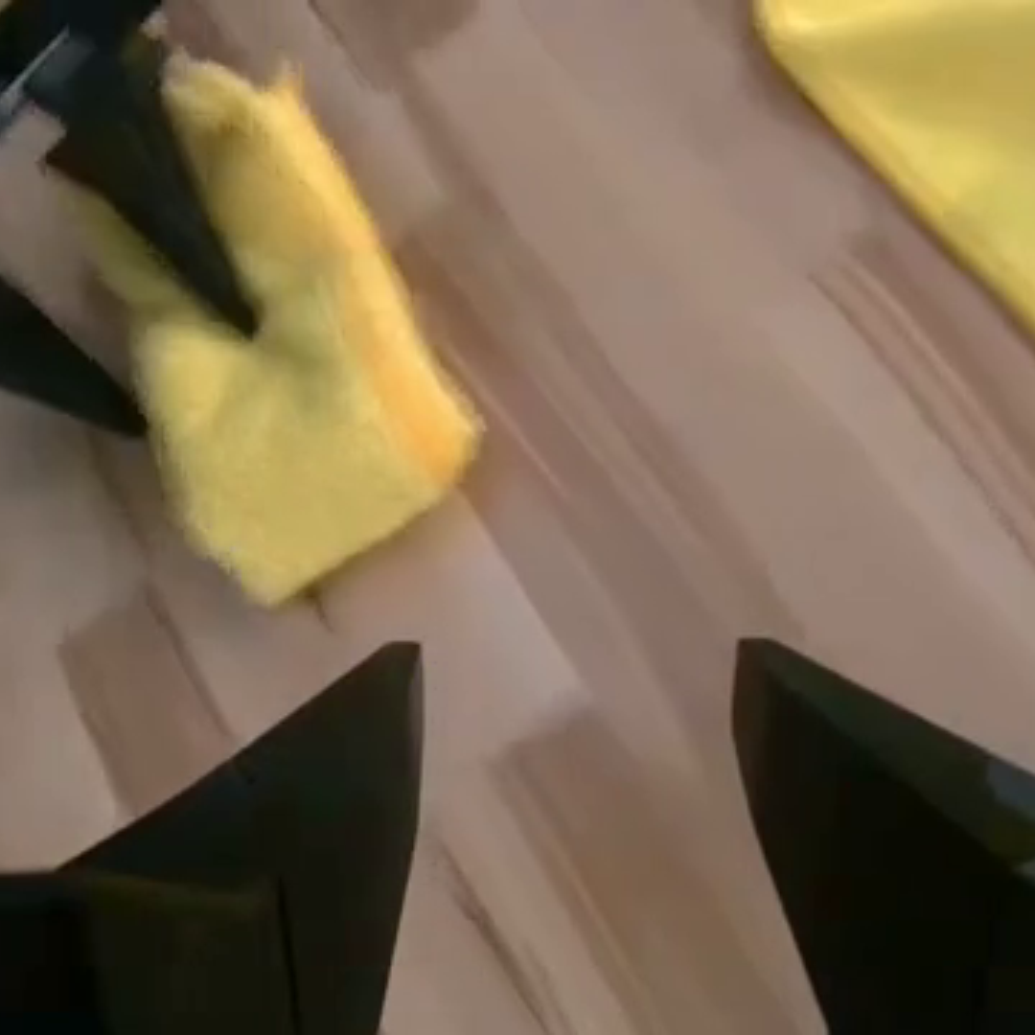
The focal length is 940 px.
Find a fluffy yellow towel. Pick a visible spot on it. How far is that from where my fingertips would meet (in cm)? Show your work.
Where the fingertips would meet: at (586, 682), depth ≈ 10.9 cm
Fluffy yellow towel: at (314, 421), depth ≈ 24.5 cm
Forward = object depth - fingertip depth = 24.5 - 10.9 = 13.6 cm
Right of the fingertips ≈ -5.8 cm
Down from the fingertips ≈ -4.5 cm
Straight-line distance = sqrt(forward^2 + right^2 + down^2) = sqrt(13.6^2 + (-5.8)^2 + (-4.5)^2) = 15.5 cm
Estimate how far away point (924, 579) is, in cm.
21.7
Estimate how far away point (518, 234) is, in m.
0.272
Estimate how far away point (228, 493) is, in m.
0.251
